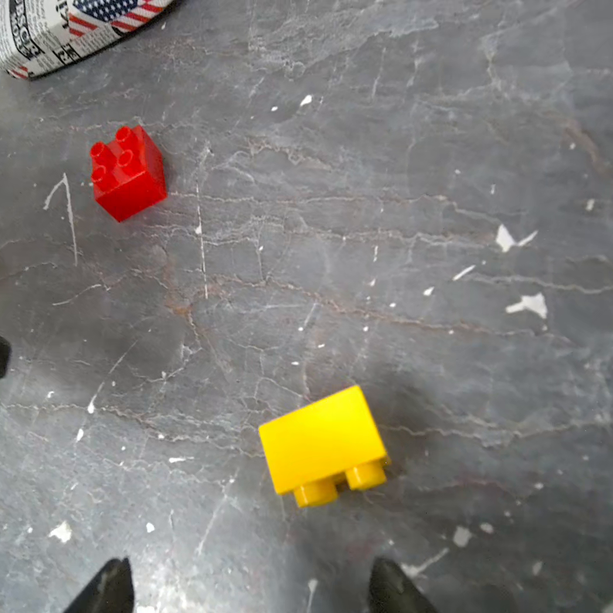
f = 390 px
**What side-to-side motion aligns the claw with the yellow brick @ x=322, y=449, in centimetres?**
Right: 1.8 centimetres.

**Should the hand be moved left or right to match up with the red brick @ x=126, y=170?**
Left.

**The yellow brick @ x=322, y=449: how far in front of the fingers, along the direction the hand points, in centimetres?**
Approx. 2.5 centimetres.

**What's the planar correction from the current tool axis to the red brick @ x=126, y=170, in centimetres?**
Left: 6.3 centimetres; up: 7.6 centimetres.

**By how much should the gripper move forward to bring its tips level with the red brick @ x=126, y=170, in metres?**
Approx. 0.143 metres.

